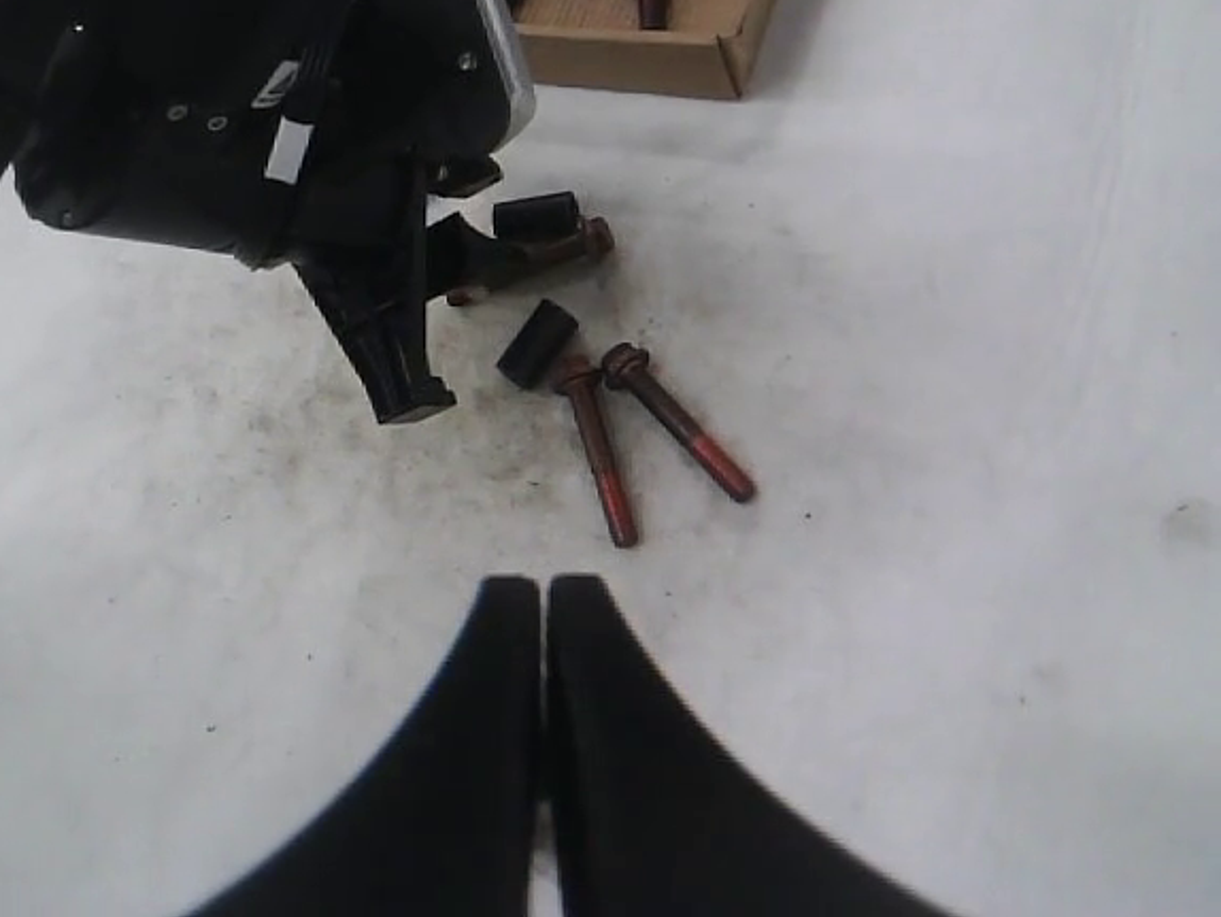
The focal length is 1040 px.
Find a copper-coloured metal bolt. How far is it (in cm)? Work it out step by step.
Pixel: (622, 364)
Opposite edges: (608, 352), (752, 481)
Span in the image = √((752 - 608)² + (481 - 352)²) = 193 px
Physical span ≈ 7.1 cm
Depth = focal length · physical span / span in the image = 1040 · 7.1 / 193 = 38.3 cm
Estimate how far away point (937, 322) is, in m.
0.367
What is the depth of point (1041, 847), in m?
0.299
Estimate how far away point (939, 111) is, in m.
0.398
